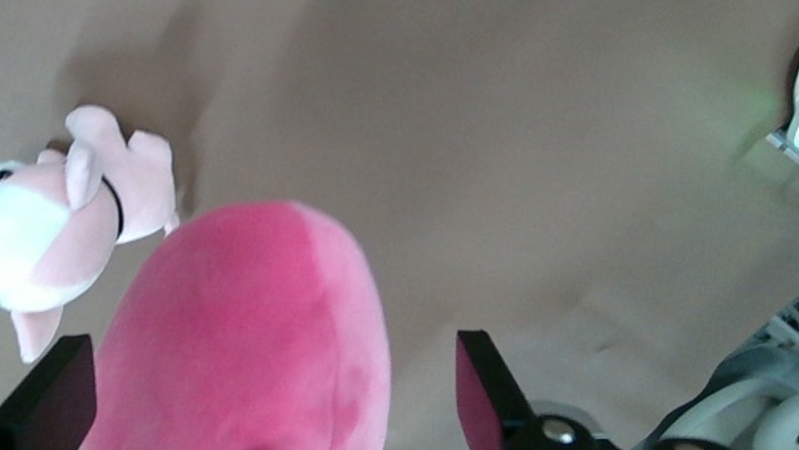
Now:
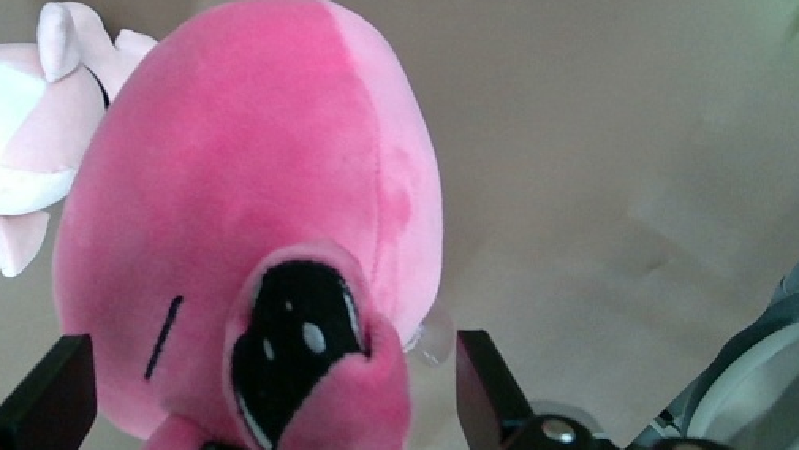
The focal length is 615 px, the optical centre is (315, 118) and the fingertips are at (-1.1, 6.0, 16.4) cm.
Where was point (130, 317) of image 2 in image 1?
out of view
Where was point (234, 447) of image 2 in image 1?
out of view
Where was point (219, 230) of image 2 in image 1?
[212, 437]
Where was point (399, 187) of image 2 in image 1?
[351, 399]
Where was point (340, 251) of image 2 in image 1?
out of view
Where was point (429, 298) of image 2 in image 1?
out of view
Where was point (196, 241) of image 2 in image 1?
[195, 443]
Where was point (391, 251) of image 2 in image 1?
out of view
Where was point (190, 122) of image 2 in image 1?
[194, 342]
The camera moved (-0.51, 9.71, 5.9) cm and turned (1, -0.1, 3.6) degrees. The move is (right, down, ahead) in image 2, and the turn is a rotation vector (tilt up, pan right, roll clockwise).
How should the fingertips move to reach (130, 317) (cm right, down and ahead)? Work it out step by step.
Same point in image 1: out of view, so can't triangulate
Depth by eye ≈ 16.3 cm
Right of the camera = (x − centre x) × depth ÷ focal length = (130 − 315) × 16.3 ÷ 615 = -4.9 cm
Down from the camera = (y − centre y) × depth ÷ focal length = (317 − 118) × 16.3 ÷ 615 = 5.3 cm
Offset = (right, down, depth) − fingertips = (-4.9, 5.3, 16.3) − (-1.1, 6.0, 16.4) = (-3.8, -0.7, -0.1) cm
Between the fingers? maybe
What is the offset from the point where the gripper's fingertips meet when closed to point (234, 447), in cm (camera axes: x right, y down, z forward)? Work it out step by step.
Same point in image 1: out of view, so can't triangulate
Depth by eye ≈ 14.6 cm
Right of the camera = (x − centre x) × depth ÷ focal length = (234 − 315) × 14.6 ÷ 615 = -1.9 cm
Down from the camera = (y − centre y) × depth ÷ focal length = (447 − 118) × 14.6 ÷ 615 = 7.8 cm
Offset = (right, down, depth) − fingertips = (-1.9, 7.8, 14.6) − (-1.1, 6.0, 16.4) = (-0.8, 1.8, -1.8) cm
Between the fingers? maybe
